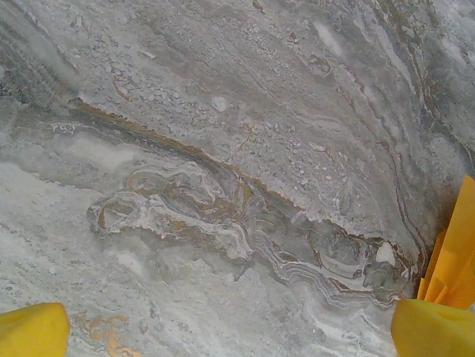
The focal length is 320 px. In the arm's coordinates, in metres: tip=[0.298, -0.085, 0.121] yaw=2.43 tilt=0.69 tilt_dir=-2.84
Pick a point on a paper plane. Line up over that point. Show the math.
Paper plane: pixel (458, 256)
Where the gripper would land: (156, 278)
Gap right in the picture ≈ 0.245 m
Gap up in the picture ≈ 0.007 m
Picture right, in the arm's axes = (cos(yaw), sin(yaw)) = (cos(2.43), sin(2.43)) = (-0.757, 0.653)
Picture up, in the arm's axes = (-sin(yaw), cos(yaw)) = (-0.653, -0.757)
Move = gap right × picture right + gap up × picture up = 0.245 × (-0.757, 0.653) + 0.007 × (-0.653, -0.757) = (-0.190, 0.155) m
Target = tip + move = (0.298, -0.085) + (-0.190, 0.155) = (0.108, 0.070) m
Length of the move = √((-0.190)² + 0.155²) = 0.245 m
Already lined up (within 0.02 m)? 0.245 ≥ 0.02, so no
